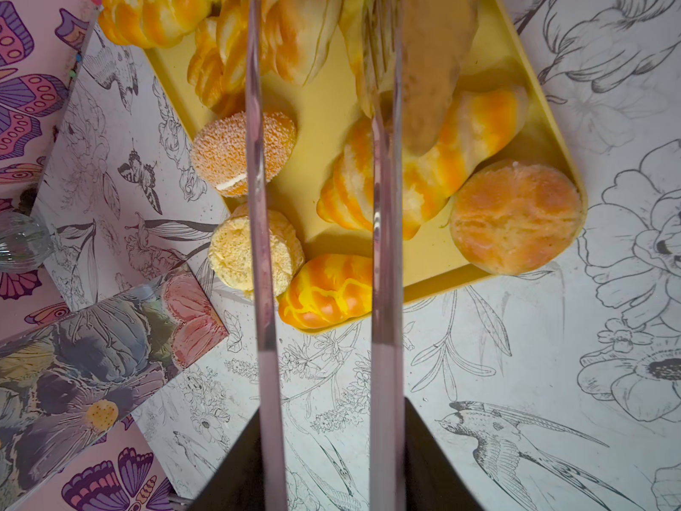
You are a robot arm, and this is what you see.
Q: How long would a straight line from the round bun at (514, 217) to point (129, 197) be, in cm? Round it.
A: Best guess: 48 cm.
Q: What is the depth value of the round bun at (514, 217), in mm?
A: The depth is 162 mm.
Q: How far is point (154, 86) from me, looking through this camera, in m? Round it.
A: It's 0.32 m away.
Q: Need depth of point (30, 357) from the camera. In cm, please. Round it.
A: Somewhere near 25 cm.
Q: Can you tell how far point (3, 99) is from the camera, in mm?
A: Roughly 399 mm from the viewpoint.
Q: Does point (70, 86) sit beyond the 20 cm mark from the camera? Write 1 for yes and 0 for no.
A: 1
